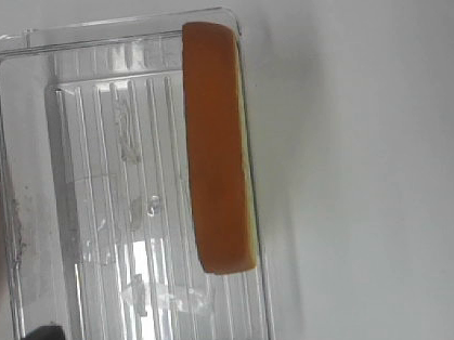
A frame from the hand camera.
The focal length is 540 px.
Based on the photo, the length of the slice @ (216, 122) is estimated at 9.8 centimeters.
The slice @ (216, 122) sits 20.2 centimeters from the camera.
